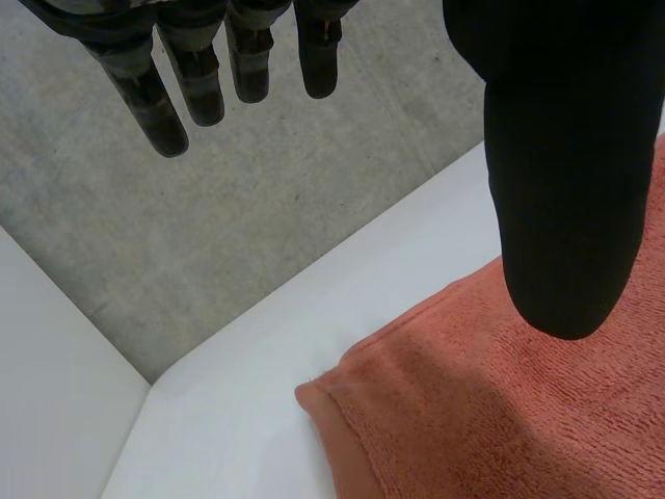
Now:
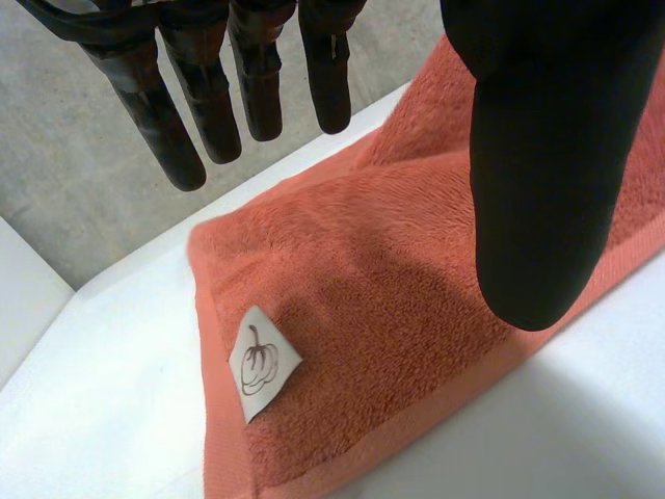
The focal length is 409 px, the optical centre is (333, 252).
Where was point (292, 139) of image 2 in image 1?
[358, 216]
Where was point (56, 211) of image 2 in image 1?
[134, 305]
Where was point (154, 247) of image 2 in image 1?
[230, 337]
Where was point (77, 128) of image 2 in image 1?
[154, 224]
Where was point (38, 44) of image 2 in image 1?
[123, 152]
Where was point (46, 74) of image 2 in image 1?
[128, 178]
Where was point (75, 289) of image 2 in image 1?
[150, 383]
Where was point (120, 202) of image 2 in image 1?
[193, 291]
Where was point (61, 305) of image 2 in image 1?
[140, 403]
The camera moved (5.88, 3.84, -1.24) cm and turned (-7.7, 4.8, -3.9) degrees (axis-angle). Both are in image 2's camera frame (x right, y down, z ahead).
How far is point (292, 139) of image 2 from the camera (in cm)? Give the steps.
In image 1: (358, 216)
Lens distortion: small
Without the rotation = (358, 216) rotated by (7.7, -4.8, 3.9) degrees = (328, 160)
Disparity in x = 328 - 292 = 36 px
Pixels from centre = 328 - 333 = -5 px
Depth = (focal length × move right - pixels from centre × move ahead) / disparity = (409 × 5.88 - (-5) × (-1.24)) / 36 = (2404.92 - 6.2) / 36 = 2398.72 / 36 = 66.6 cm
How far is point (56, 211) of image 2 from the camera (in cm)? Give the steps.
In image 1: (134, 305)
Lens distortion: small
Without the rotation = (134, 305) rotated by (7.7, -4.8, 3.9) degrees = (90, 236)
Disparity in x = 90 - 56 = 34 px
Pixels from centre = 90 - 333 = -243 px
Depth = (focal length × move right - pixels from centre × move ahead) / disparity = (409 × 5.88 - (-243) × (-1.24)) / 34 = (2404.92 - 301.32) / 34 = 2103.6 / 34 = 61.9 cm
